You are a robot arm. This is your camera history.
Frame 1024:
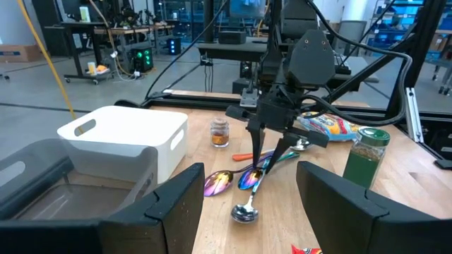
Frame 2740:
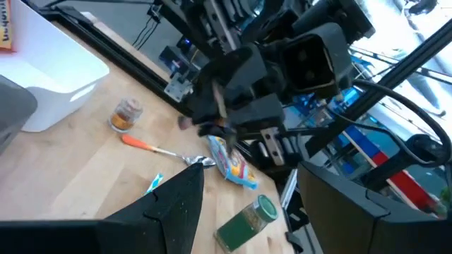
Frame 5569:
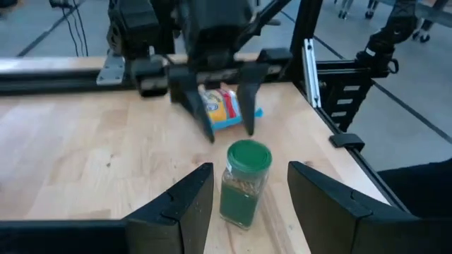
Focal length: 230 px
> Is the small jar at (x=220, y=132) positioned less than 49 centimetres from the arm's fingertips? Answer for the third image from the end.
yes
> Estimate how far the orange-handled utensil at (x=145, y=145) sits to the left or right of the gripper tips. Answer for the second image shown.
16.4 centimetres to the left
